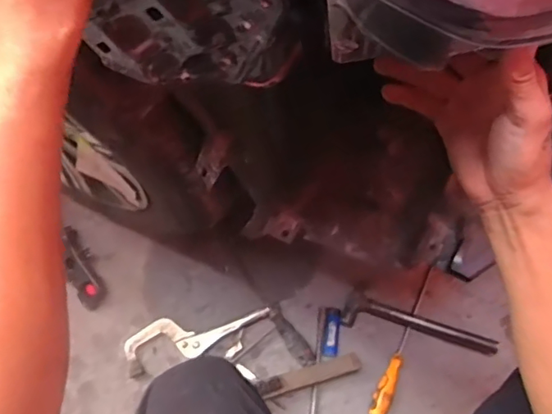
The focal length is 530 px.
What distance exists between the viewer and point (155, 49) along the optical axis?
0.386m

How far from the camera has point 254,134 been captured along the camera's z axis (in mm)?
568

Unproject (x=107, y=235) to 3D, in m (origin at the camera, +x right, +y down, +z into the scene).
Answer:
(-0.303, 0.053, 0.963)

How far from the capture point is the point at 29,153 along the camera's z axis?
0.869 feet

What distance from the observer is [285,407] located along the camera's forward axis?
832 mm

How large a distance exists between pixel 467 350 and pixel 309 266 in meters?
0.301

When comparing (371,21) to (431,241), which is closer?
(371,21)

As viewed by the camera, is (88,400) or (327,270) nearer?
(88,400)

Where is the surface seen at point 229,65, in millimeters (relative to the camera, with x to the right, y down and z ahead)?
(-34, -102, 393)

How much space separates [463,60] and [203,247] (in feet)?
2.145

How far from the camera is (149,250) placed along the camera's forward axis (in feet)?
3.124

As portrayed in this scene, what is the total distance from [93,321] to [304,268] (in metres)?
0.376

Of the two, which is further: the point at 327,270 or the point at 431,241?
the point at 327,270

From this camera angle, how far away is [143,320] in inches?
35.68

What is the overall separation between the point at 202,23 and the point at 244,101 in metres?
0.166

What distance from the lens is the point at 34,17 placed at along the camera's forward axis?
260 millimetres

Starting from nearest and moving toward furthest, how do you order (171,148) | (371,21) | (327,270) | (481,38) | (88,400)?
1. (481,38)
2. (371,21)
3. (171,148)
4. (88,400)
5. (327,270)

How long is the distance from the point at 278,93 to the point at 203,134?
87mm

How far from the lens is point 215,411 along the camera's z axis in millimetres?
585

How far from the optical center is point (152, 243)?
0.955 metres

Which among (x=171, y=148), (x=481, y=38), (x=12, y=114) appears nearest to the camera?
(x=12, y=114)

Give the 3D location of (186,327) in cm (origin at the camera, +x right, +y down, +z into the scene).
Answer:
(-15.0, 20.3, 88.7)

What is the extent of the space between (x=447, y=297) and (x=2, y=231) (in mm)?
769
